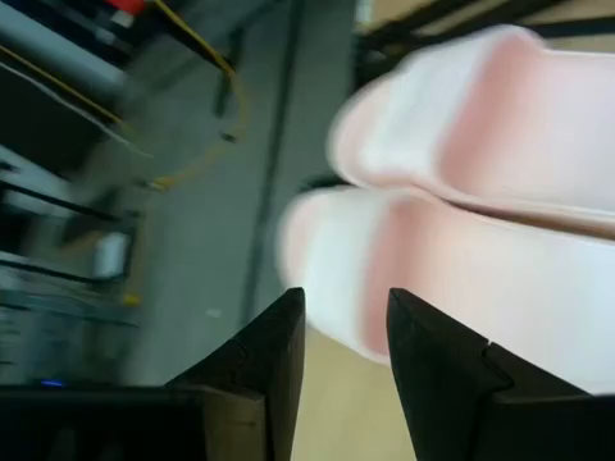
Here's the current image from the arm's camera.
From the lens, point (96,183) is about 409 centimeters away.
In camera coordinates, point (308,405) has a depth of 28 centimeters.
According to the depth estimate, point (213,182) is 257 centimeters from the camera.
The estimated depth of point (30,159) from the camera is 435 centimeters.
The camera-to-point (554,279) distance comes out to 19 centimeters.
